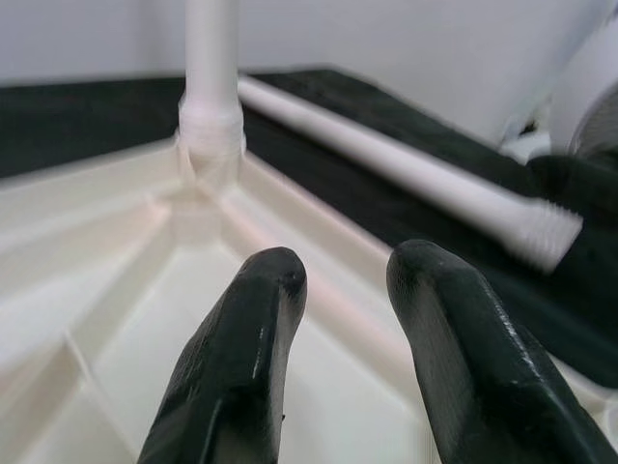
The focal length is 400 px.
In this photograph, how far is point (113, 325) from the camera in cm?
19.3

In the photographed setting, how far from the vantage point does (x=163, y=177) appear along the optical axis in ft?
0.889

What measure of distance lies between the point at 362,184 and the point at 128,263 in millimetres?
203

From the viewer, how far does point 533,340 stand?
0.061 meters

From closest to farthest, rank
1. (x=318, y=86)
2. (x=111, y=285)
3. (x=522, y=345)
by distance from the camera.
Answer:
1. (x=522, y=345)
2. (x=111, y=285)
3. (x=318, y=86)

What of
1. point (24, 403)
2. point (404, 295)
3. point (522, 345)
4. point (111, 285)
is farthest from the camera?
point (111, 285)

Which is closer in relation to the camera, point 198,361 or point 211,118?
point 198,361

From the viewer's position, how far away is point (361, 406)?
0.184 m

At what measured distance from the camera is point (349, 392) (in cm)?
18.8

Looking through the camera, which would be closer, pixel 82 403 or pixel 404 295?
pixel 404 295

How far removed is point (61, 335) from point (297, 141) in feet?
0.894

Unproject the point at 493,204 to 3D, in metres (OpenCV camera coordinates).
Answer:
(0.134, -0.020, 0.291)

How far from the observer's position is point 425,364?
8.0cm

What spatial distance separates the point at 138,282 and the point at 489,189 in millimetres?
253

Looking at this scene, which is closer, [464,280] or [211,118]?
[464,280]

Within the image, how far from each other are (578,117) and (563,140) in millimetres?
30

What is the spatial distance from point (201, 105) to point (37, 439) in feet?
0.626

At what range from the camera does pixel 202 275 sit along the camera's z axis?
0.228 m

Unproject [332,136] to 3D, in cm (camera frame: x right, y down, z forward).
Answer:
(1.6, -8.8, 36.3)

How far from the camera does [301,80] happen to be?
21.69 inches

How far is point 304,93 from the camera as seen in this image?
53.4 cm

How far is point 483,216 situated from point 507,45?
0.751 metres

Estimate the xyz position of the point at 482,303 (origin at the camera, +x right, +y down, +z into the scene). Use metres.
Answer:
(0.029, 0.012, 0.066)
